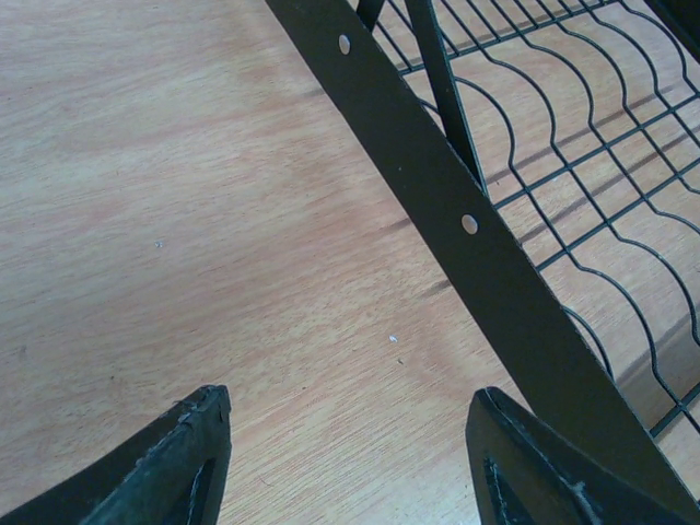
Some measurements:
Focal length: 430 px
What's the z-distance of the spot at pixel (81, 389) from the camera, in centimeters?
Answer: Looks like 16.9 centimeters.
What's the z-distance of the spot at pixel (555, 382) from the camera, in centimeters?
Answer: Looks like 16.2 centimeters.
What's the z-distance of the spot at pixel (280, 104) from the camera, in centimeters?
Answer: Looks like 23.8 centimeters.
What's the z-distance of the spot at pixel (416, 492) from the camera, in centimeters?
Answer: Looks like 18.4 centimeters.
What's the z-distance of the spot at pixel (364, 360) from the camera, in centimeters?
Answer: Looks like 19.9 centimeters.
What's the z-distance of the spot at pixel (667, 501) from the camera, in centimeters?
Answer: Looks like 13.8 centimeters.
